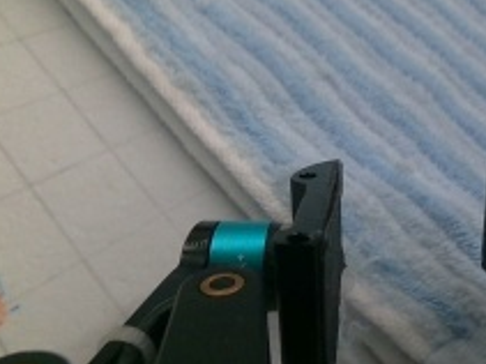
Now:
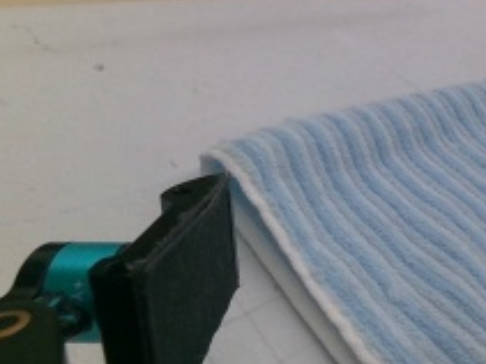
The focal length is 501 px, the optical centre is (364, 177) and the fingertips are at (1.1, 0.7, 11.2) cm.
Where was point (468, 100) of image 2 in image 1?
out of view
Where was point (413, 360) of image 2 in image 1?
[210, 64]
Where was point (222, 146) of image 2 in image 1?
out of view
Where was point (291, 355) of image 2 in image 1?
[81, 83]
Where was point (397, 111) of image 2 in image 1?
out of view
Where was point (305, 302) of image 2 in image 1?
[79, 12]
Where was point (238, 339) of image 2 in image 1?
[3, 66]
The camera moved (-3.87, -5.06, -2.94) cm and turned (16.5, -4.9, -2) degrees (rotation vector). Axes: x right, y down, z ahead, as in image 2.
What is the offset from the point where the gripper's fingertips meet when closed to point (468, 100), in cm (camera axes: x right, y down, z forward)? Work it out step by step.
Same point in image 1: out of view, so can't triangulate
Estimated depth ≈ 33.9 cm
Right of the camera = (x - centre x) * depth / focal length = (468 - 364) * 33.9 / 501 = 7.0 cm
Down from the camera = (y - centre y) * depth / focal length = (100 - 177) * 33.9 / 501 = -5.2 cm
From the fingertips = (right, down, depth) - fingertips = (7.0, -5.2, 33.9) - (1.1, 0.7, 11.2) = (5.9, -5.9, 22.7) cm
Between the fingers? no
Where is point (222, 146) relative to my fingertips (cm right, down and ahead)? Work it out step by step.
Same point in image 1: out of view, so can't triangulate
Estimated depth ≈ 22.5 cm
Right of the camera = (x - centre x) * depth / focal length = (222 - 364) * 22.5 / 501 = -6.4 cm
Down from the camera = (y - centre y) * depth / focal length = (146 - 177) * 22.5 / 501 = -1.4 cm
From the fingertips = (right, down, depth) - fingertips = (-6.4, -1.4, 22.5) - (1.1, 0.7, 11.2) = (-7.5, -2.1, 11.3) cm
Between the fingers? no
